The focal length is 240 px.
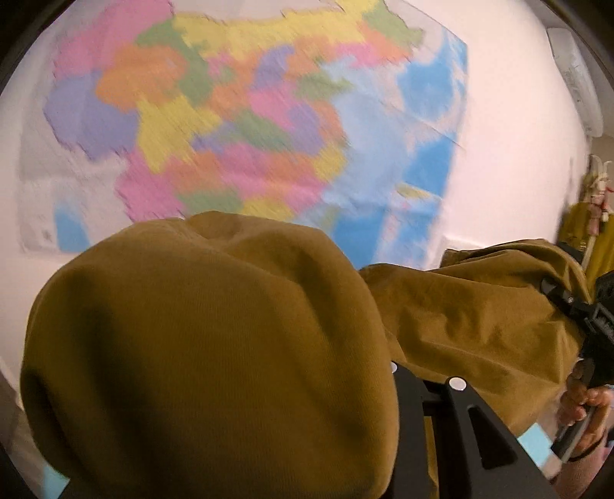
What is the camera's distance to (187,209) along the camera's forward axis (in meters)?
0.322

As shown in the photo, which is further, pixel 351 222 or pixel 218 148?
pixel 351 222

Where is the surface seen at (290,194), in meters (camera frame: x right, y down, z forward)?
(-0.026, -0.107, 0.348)

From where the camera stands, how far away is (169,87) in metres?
0.210

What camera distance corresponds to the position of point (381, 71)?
0.254 metres

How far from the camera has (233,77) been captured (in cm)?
22.7

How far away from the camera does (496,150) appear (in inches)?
14.84

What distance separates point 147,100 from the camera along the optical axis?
8.24 inches

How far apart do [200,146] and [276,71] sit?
14.7 cm

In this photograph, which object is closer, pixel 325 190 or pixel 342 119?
pixel 342 119

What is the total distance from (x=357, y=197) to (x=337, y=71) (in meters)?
0.207

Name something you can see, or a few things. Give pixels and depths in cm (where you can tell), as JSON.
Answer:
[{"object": "big coloured wall map", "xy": [238, 127], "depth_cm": 27.2}, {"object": "large mustard-brown garment", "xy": [215, 346]}]

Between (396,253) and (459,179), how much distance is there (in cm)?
21.5

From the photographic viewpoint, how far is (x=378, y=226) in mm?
418

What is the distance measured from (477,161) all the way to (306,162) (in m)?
0.385

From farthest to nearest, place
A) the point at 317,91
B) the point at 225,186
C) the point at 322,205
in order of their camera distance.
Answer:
the point at 322,205, the point at 225,186, the point at 317,91

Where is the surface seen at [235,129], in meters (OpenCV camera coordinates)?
(-0.097, -0.182, 0.273)

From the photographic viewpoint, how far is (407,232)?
0.443m
